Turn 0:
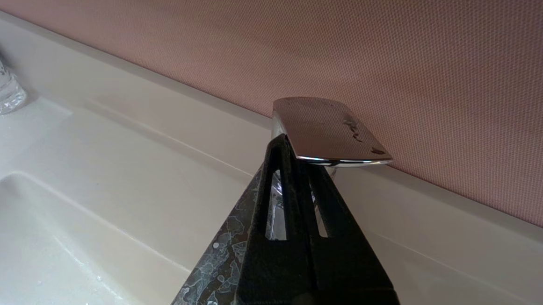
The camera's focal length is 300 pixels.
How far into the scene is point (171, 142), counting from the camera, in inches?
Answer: 13.2
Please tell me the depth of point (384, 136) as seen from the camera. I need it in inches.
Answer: 8.3
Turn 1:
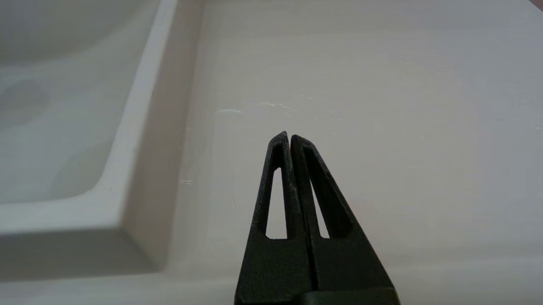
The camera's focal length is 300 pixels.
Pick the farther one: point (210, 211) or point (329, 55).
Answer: point (329, 55)
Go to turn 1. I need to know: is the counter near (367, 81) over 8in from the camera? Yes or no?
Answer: Yes
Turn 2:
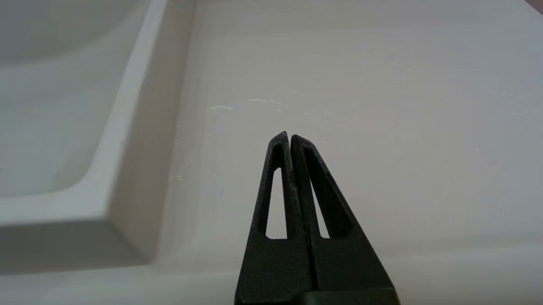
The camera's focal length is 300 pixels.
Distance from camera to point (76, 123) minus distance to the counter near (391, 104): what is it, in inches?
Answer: 1.6
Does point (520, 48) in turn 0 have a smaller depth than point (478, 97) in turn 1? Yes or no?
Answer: Yes
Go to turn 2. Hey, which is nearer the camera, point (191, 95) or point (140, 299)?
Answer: point (140, 299)
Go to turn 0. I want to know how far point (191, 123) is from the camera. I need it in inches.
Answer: 11.7
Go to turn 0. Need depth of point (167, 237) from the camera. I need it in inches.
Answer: 10.7
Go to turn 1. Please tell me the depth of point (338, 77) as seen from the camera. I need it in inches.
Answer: 11.1
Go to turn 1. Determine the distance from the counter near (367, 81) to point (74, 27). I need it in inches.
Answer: 13.7
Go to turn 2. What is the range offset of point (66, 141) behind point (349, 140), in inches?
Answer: 1.9
